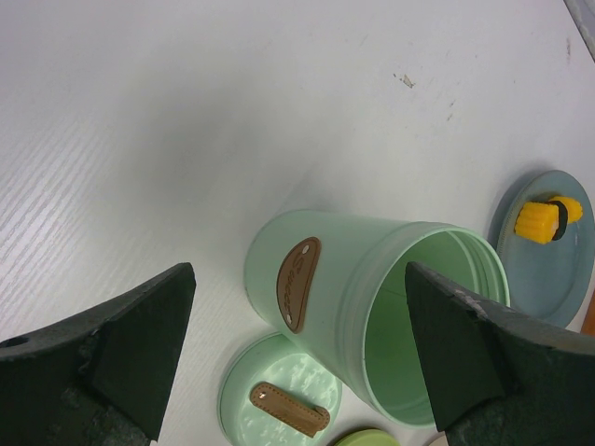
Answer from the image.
I'd like to know which is nearer the camera: the surface at (458, 322) or the surface at (269, 180).
Answer:
The surface at (458, 322).
Could you tell me how far apart the surface at (321, 273) and the surface at (359, 43) really are?
Answer:
232 mm.
Find the distance between the surface at (126, 245) and the camera.
Answer:
251 mm.
What's the distance to the surface at (359, 43) from the camera position?
Answer:
323 mm.
Distance of the surface at (321, 273) from the lens?
Answer:
195 mm.
How distant is the surface at (126, 245) from the surface at (178, 353)?
Answer:
145 mm.
